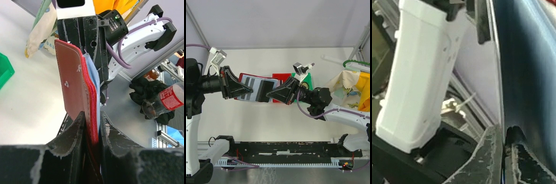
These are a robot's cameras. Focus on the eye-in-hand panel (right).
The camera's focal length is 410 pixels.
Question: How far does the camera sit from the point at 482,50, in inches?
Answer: About 29.7 in.

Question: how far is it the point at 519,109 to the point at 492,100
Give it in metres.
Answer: The distance is about 0.656 m.

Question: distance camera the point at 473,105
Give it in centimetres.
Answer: Close to 79.9 cm.

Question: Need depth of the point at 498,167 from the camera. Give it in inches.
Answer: Roughly 4.0 in.

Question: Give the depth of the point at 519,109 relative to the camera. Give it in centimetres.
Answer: 13.9 cm.

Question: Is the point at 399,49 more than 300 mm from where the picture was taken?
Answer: yes

